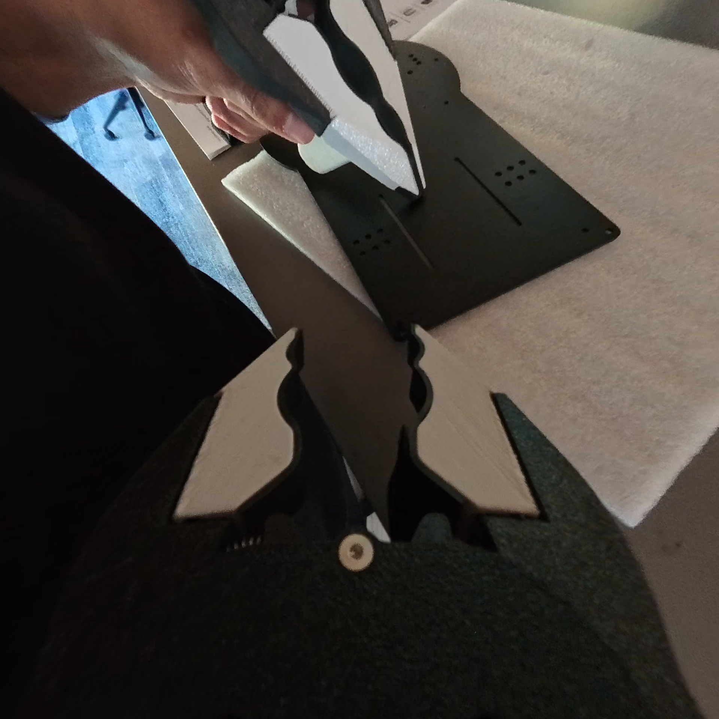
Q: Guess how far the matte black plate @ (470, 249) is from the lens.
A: approx. 16.9 cm
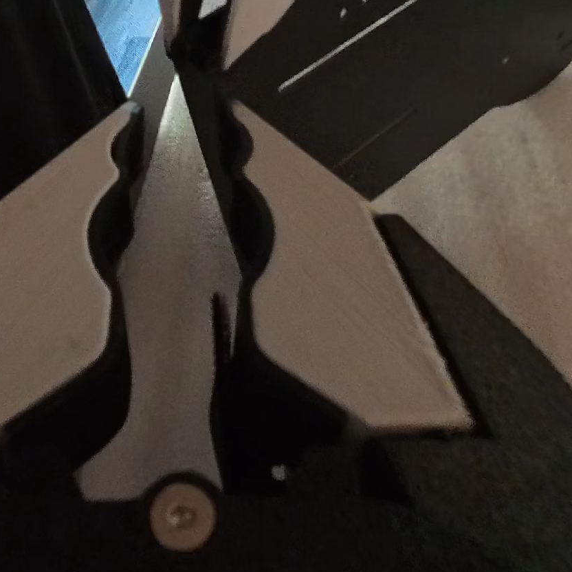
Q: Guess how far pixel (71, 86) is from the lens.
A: approx. 24.6 cm
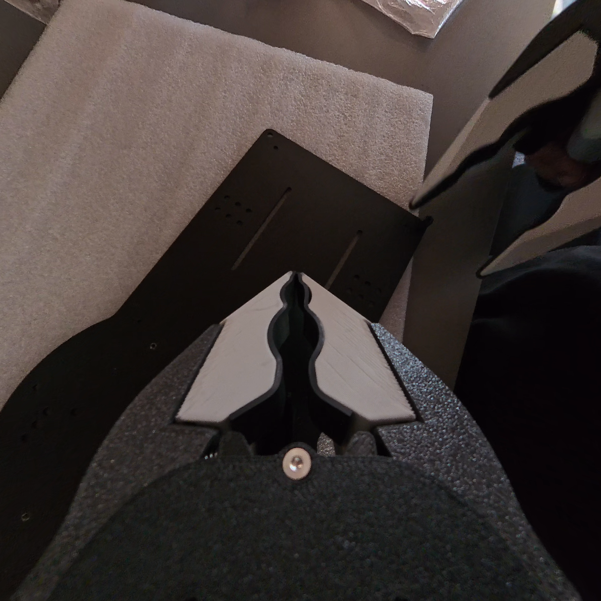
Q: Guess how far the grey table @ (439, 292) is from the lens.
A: approx. 17.1 cm
